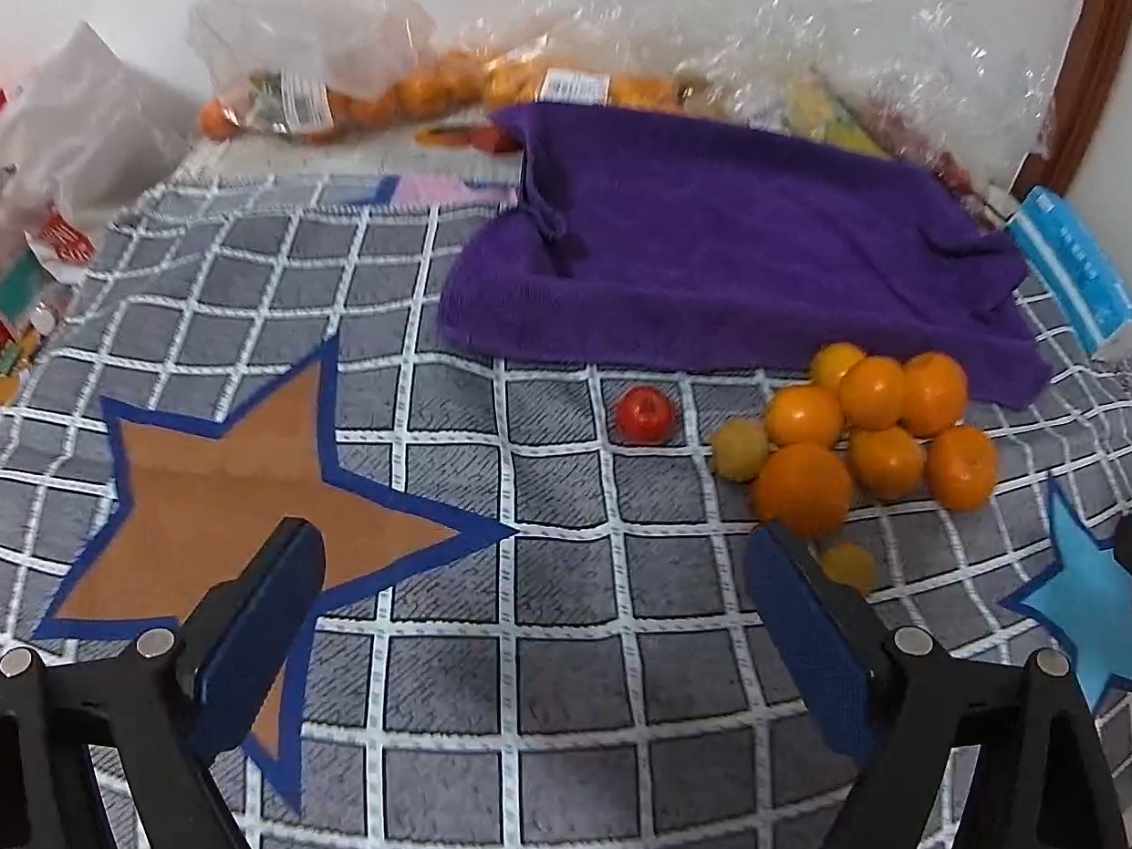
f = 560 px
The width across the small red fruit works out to 26 mm.
